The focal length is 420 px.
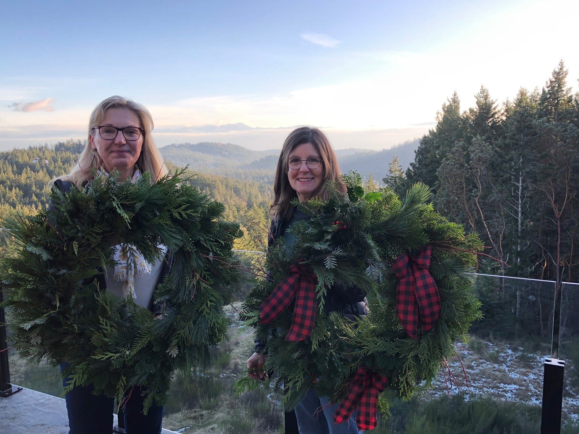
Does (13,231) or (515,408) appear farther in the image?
(515,408)

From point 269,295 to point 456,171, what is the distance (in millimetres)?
24878

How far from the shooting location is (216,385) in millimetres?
2483

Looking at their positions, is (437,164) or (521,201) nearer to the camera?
(521,201)

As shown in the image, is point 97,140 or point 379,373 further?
point 97,140

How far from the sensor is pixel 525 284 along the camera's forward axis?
68.6 inches

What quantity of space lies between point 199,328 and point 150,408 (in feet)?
1.72

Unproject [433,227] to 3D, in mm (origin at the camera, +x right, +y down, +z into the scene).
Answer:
(524, 39, 1550)

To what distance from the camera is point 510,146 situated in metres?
24.8

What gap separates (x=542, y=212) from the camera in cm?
2232

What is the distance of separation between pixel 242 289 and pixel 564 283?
1305 millimetres

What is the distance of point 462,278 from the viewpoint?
1.54 metres

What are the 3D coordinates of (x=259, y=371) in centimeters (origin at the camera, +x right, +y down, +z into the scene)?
(-12, 62, 168)

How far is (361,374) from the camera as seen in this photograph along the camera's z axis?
59.5 inches

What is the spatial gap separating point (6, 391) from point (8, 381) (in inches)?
3.6

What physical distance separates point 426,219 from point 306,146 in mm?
619

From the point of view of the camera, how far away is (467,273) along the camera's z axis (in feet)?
5.11

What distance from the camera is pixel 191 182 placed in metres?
1.84

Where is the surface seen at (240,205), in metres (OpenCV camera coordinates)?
(-5.51, -1.32, 47.14)

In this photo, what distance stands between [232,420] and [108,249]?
1.48 m

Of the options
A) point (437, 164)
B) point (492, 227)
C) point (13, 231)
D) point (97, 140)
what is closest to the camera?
point (13, 231)

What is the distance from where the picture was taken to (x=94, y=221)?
149 centimetres

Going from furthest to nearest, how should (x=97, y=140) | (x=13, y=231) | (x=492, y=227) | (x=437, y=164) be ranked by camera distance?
(x=437, y=164), (x=492, y=227), (x=97, y=140), (x=13, y=231)
